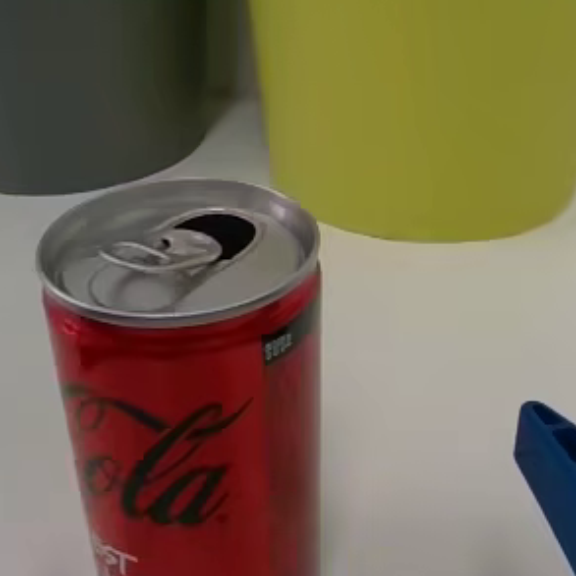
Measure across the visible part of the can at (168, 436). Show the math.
Physical span ≈ 4.8 cm
Edge pixels: (71, 436), (317, 436)
Span in the image = 317 − 71 = 246 px
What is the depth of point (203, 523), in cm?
14.0
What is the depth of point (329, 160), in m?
0.346
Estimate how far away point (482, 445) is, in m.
0.233
